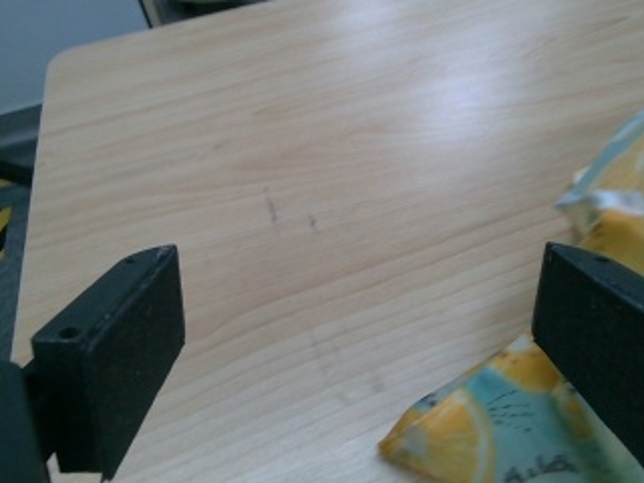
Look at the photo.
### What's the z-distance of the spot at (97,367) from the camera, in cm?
about 6.4 centimetres

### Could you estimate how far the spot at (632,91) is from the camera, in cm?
about 30.7 centimetres

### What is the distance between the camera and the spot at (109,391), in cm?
about 6.7 centimetres

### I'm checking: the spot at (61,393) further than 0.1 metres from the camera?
no

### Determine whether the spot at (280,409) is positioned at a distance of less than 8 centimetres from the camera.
no

